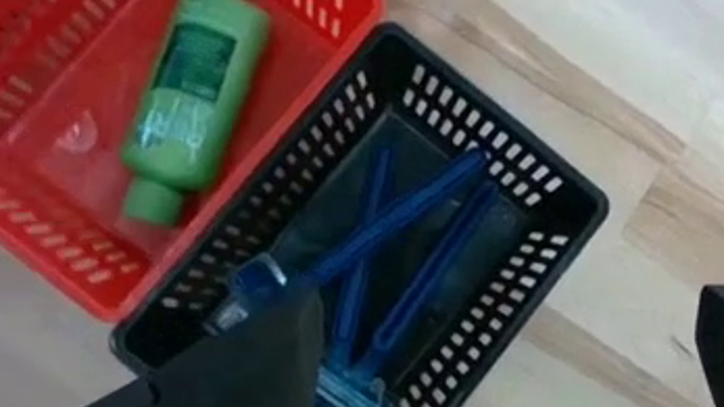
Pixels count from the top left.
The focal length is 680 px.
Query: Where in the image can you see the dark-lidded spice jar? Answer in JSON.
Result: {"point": null}
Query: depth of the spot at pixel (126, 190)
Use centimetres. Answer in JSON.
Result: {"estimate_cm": 30.5}
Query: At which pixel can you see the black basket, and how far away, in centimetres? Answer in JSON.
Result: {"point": [516, 195], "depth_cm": 29.2}
